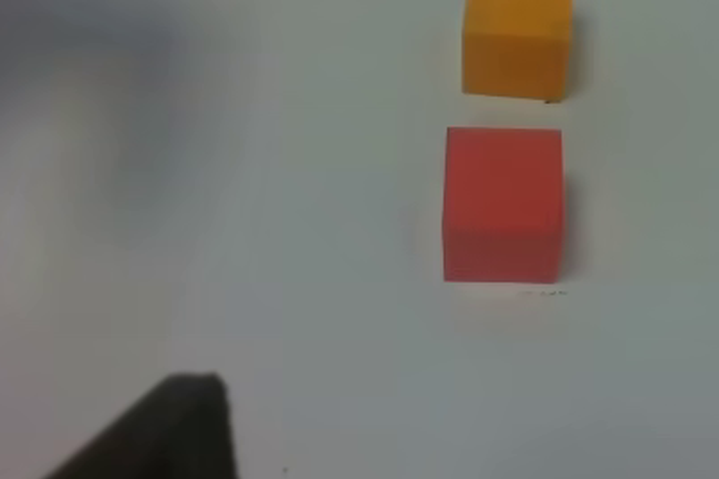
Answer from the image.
fingertips to the orange block near <515, 24>: 11.6 inches
